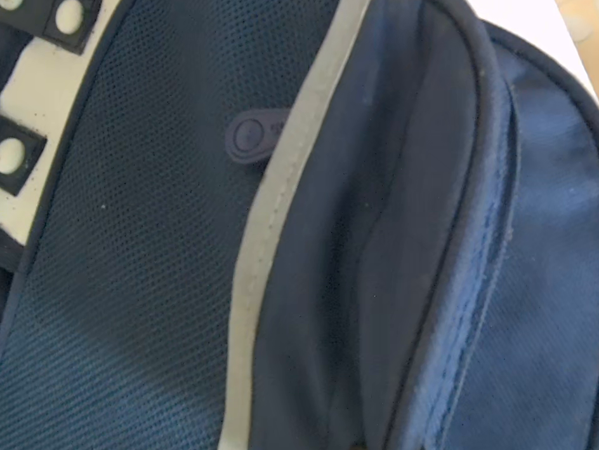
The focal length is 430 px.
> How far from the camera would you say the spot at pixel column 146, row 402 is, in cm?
13.0 cm
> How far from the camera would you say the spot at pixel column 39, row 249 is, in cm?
15.8 cm
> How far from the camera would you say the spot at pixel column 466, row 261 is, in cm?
7.4 cm
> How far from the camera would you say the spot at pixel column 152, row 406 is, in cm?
12.9 cm
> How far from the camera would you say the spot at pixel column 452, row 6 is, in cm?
8.7 cm
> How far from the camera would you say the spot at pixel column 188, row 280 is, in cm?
13.0 cm
